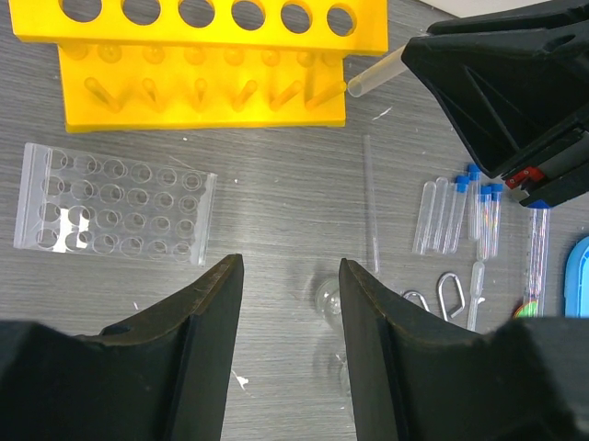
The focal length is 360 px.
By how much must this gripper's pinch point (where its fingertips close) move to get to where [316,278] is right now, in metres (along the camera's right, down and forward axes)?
(0.023, 0.039, 0.203)

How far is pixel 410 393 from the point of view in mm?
62

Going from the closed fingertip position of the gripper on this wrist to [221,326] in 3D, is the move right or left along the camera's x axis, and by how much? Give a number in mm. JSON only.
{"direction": "left", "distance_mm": 20}

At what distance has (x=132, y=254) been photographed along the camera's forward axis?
27.5cm

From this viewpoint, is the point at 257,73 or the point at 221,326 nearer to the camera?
the point at 221,326

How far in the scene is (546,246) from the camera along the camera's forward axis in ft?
1.421

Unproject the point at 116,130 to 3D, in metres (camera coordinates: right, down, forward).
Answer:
(-0.145, -0.074, 0.292)

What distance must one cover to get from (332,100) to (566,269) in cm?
36.4

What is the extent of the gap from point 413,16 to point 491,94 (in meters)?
0.247

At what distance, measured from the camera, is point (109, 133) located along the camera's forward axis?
292mm

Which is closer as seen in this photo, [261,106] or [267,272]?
[261,106]

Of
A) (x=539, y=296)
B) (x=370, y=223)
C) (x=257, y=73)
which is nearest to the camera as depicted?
(x=257, y=73)

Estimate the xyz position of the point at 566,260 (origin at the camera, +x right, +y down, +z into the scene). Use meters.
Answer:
(0.338, 0.048, 0.445)

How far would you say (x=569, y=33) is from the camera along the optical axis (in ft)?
0.412

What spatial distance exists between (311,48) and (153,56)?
0.429 ft

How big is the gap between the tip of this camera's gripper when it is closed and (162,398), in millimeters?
90

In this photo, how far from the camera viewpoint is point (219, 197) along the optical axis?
0.321m

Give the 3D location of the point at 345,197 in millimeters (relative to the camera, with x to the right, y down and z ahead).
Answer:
(50, -24, 354)

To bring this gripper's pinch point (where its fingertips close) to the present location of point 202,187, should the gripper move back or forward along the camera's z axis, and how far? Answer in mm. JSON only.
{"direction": "forward", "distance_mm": 135}

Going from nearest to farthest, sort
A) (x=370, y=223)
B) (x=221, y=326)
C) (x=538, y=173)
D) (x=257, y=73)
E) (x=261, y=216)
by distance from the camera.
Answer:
(x=221, y=326) → (x=538, y=173) → (x=257, y=73) → (x=261, y=216) → (x=370, y=223)

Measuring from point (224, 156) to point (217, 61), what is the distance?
7.8 centimetres

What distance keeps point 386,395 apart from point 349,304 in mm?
47

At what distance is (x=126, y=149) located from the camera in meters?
0.296

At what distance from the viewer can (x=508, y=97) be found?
0.515 feet

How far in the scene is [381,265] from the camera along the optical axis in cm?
37.2

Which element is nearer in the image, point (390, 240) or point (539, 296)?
point (390, 240)

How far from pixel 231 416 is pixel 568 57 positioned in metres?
0.358
